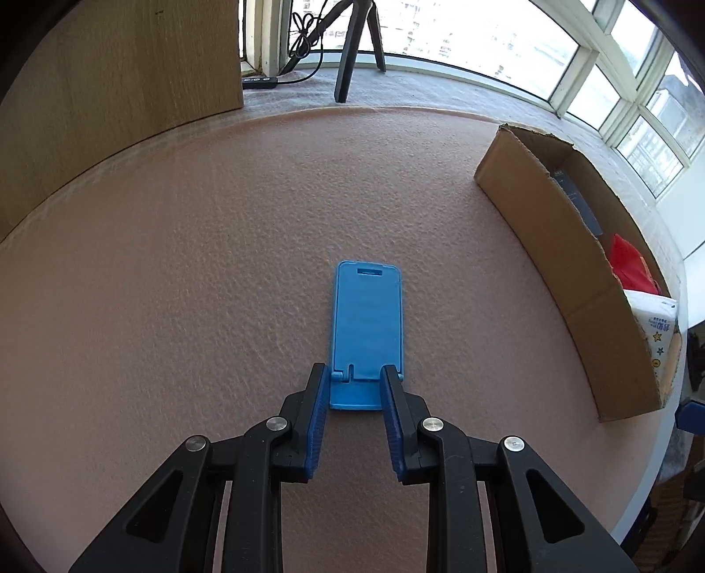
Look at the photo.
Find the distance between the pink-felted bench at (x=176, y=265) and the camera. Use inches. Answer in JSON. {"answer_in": 5.4}
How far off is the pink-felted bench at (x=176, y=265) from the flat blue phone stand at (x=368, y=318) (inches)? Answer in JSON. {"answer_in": 4.7}
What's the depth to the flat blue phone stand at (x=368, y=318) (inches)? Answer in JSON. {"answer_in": 5.3}
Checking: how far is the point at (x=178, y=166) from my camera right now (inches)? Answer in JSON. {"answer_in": 6.9}
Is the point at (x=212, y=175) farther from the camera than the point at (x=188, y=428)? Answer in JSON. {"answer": true}
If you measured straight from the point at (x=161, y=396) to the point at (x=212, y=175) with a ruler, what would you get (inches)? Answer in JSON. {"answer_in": 6.3}
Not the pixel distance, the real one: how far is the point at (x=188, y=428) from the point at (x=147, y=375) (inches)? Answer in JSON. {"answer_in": 1.5}
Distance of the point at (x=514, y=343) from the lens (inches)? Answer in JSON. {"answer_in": 5.9}
